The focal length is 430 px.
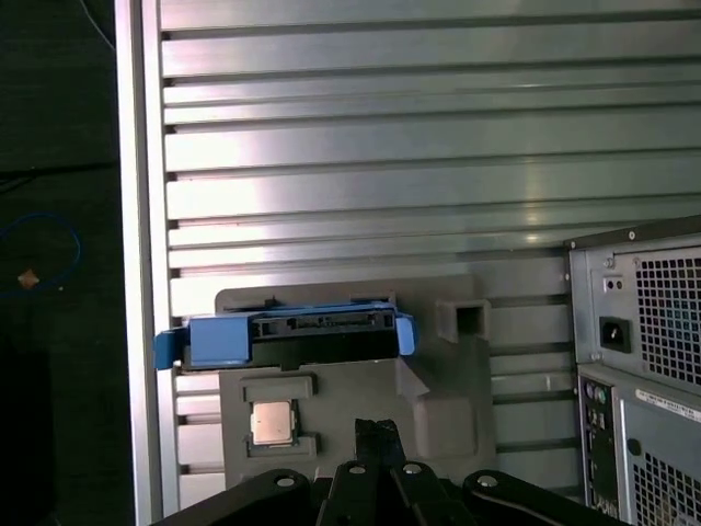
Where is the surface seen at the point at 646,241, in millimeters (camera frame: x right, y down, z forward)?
(187, -16, 270)

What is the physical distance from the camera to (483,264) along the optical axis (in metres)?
0.358

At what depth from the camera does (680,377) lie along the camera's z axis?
0.849ft

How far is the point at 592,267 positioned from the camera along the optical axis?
342 millimetres

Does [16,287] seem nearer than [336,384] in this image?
No

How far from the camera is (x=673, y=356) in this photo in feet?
0.869

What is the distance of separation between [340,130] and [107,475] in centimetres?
120.1

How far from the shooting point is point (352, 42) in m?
0.360

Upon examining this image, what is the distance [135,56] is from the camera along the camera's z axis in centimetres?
35.6

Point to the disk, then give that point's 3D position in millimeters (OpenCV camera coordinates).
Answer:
(290, 334), at (-27, 31, 199)

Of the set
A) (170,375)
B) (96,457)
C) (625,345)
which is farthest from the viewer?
(96,457)

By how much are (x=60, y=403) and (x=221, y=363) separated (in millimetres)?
1224

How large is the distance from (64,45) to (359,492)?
58.77 inches

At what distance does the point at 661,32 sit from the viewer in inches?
14.43

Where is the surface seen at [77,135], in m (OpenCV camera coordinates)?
(-0.745, -0.361, 1.167)

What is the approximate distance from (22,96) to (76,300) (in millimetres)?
578

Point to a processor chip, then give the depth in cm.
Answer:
(271, 419), 33.4 cm

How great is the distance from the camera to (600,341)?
0.331m

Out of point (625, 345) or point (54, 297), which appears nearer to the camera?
point (625, 345)
